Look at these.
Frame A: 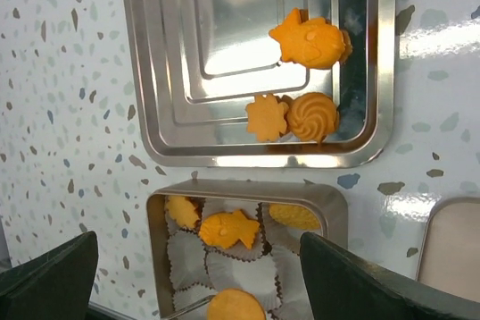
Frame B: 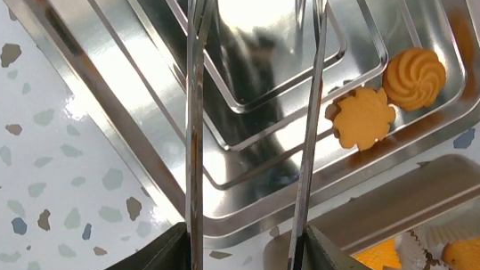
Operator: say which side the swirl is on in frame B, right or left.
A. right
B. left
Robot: A
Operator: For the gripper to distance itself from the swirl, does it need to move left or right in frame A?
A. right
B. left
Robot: B
